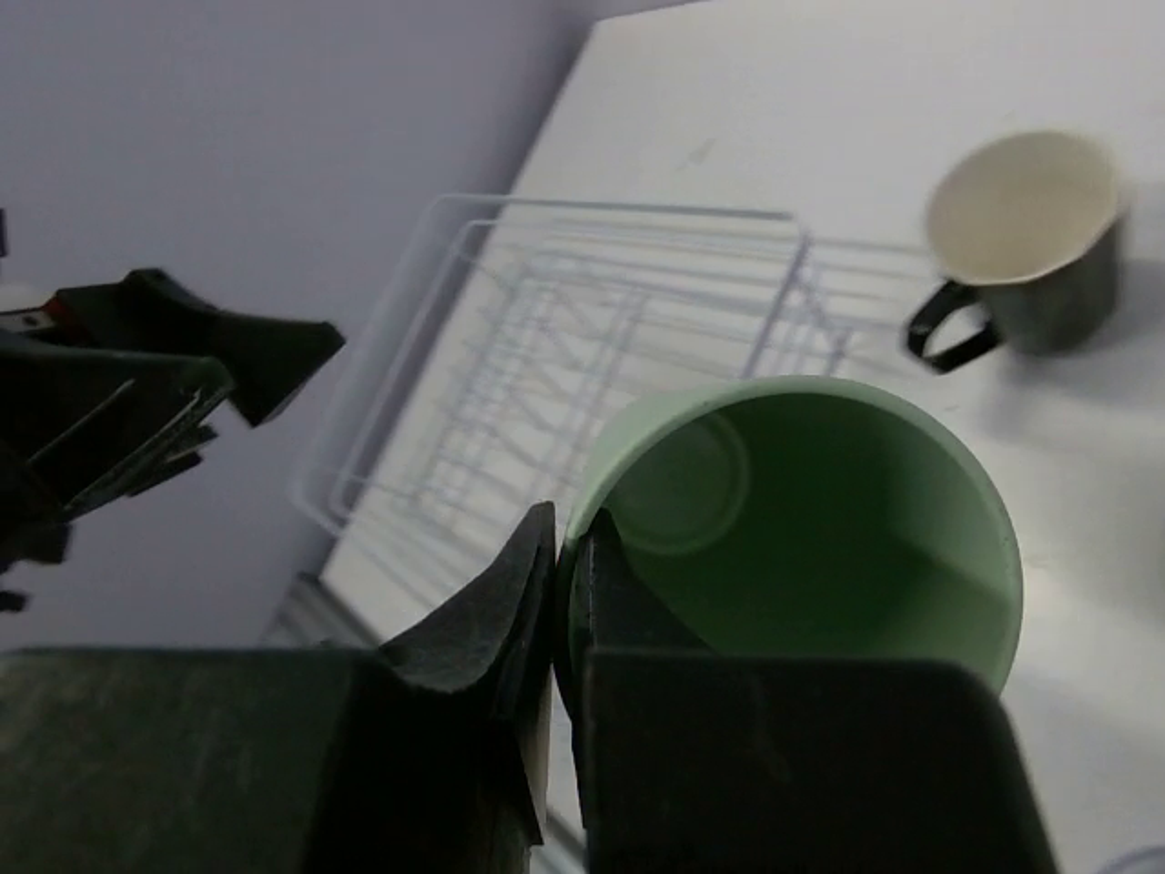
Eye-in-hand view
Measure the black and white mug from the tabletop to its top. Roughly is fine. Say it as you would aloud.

Eleven centimetres

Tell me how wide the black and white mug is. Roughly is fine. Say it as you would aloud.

Nine centimetres

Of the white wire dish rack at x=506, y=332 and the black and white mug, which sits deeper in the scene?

The white wire dish rack

